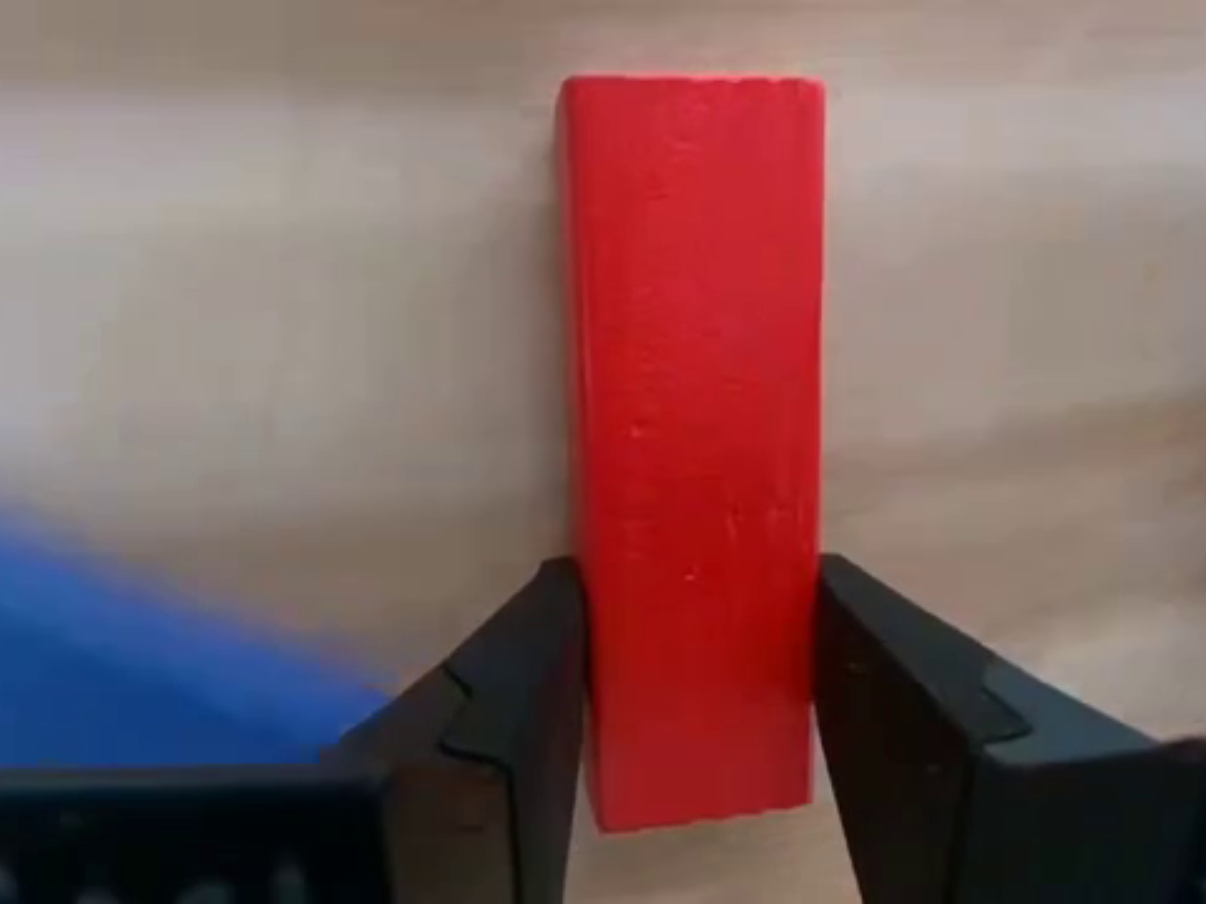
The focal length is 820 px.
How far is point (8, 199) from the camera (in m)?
0.09
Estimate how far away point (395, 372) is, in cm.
10.4
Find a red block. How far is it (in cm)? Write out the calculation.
Location: (692, 151)
Edge pixels: (692, 79), (692, 819)
Apparent span = 819 - 79 = 740 px
Physical span ≈ 8.6 cm
Depth = focal length × physical span / apparent span = 820 × 8.6 / 740 = 9.5 cm
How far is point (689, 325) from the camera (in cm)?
9.1
